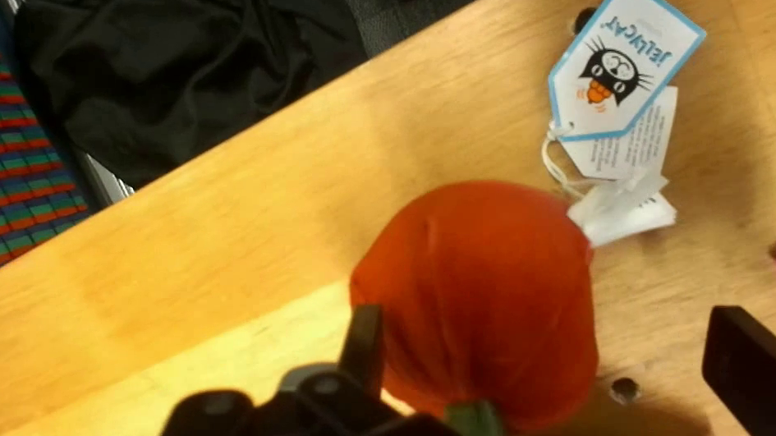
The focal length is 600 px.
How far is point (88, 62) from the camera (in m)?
1.073
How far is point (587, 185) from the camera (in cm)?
20.9
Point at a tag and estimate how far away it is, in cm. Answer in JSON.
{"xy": [632, 47], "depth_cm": 19.1}
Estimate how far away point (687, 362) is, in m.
0.221
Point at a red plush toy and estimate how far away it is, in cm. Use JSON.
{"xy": [472, 268], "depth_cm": 15.2}
